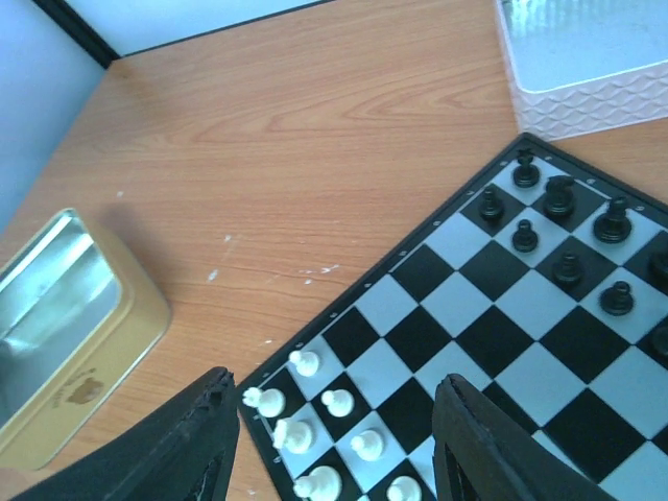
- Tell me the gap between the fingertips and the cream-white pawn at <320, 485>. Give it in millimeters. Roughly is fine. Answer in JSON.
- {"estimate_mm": 158}
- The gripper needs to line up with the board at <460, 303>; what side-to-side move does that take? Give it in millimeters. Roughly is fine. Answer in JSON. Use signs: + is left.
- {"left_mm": -75}
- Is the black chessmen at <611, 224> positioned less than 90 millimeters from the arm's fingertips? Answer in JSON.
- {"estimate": false}
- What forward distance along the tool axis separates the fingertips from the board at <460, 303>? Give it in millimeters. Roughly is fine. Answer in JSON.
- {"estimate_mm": 140}
